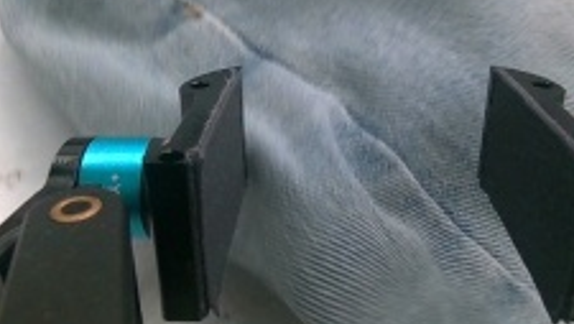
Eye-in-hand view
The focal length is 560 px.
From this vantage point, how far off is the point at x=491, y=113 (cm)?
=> 11.0cm
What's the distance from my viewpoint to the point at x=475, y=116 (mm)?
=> 127mm
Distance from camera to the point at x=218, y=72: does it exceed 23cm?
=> No
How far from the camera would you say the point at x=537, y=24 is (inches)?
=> 5.7in
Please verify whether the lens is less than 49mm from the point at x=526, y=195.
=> No
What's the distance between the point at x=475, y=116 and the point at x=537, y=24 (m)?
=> 0.041m
